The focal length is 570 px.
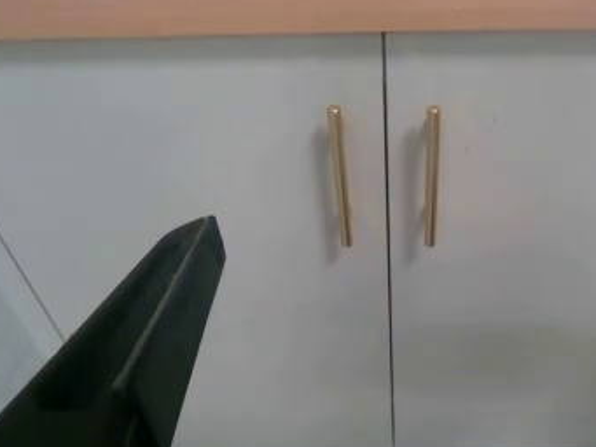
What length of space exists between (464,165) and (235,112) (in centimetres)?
20.6

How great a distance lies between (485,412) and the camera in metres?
0.754

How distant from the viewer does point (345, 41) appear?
449 millimetres

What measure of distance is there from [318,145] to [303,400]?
402 mm

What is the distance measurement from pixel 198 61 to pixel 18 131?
0.599ft

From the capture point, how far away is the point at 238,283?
0.637m

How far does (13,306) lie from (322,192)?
39.5cm

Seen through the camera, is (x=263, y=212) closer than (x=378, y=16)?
No

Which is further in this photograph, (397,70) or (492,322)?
(492,322)

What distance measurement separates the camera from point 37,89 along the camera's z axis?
51.4 cm

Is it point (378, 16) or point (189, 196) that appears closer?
point (378, 16)

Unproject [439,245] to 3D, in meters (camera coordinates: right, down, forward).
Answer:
(0.146, 0.022, 0.572)

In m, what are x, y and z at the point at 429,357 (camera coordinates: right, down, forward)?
(0.164, 0.167, 0.687)

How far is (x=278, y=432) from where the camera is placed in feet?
2.711

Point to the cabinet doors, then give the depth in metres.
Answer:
(570, 252), 0.557 metres

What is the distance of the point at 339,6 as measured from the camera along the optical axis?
0.428m

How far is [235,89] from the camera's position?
0.489 metres

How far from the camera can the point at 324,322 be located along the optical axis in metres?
0.664
